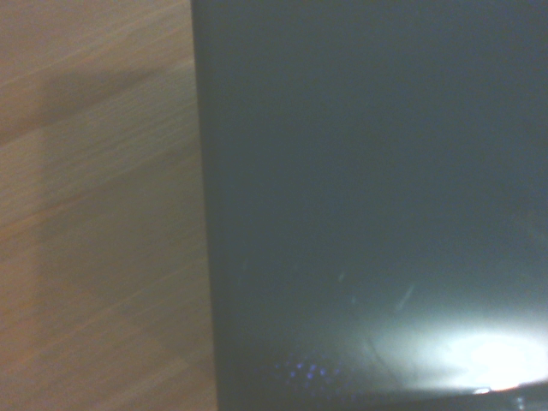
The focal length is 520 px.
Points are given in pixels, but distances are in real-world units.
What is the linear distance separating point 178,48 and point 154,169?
0.256 feet

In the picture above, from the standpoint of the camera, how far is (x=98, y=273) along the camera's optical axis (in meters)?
0.28

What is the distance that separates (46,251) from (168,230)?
0.06m

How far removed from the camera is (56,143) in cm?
29.1

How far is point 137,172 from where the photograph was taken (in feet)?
0.96

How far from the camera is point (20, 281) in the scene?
27.1 centimetres

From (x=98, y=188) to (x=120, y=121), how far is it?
4.2 cm

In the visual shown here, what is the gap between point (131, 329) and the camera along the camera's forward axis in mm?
270

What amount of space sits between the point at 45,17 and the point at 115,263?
6.11 inches

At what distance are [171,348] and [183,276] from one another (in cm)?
3.8

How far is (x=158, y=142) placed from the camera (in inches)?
11.71

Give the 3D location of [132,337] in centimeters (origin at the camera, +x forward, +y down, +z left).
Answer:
(26.9, 6.5, 7.2)

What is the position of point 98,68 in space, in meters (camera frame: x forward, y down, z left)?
(0.305, -0.084, 0.101)

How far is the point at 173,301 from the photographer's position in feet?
0.90

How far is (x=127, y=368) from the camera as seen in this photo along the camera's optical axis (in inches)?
10.43

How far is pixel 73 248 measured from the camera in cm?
27.8

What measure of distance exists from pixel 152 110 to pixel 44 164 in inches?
2.61

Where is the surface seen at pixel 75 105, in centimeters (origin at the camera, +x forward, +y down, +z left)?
(29.8, -6.1, 11.2)
